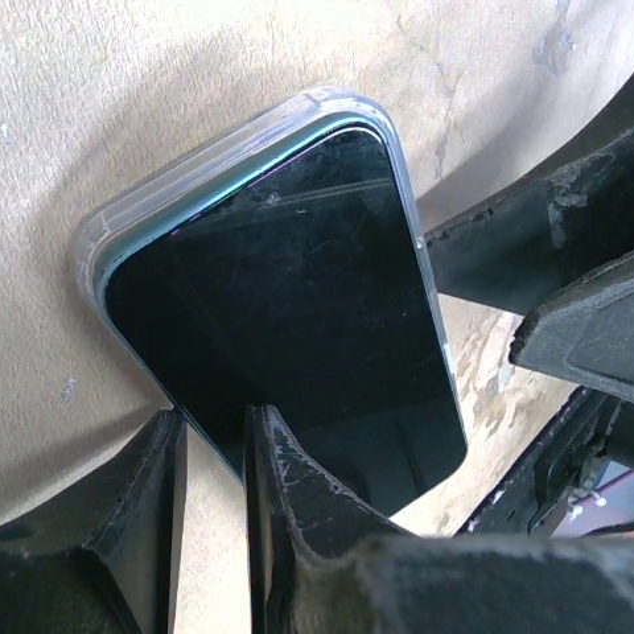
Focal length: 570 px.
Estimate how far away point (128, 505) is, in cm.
8.2
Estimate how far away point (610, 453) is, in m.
0.414
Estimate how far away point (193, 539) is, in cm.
18.1
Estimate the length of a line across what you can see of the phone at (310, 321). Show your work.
Real size ≈ 7.3 cm
Opposite edges: (175, 403), (424, 254)
Apparent size = √((424 − 175)² + (403 − 254)²) = 290 px
